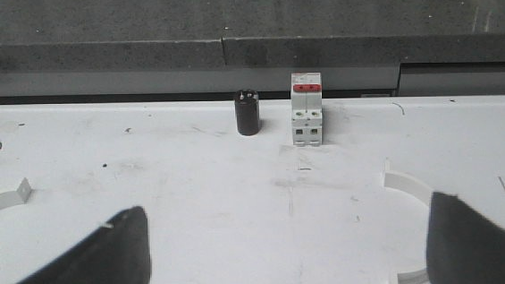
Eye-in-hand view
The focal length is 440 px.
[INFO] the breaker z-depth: 496 millimetres
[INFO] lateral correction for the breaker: right
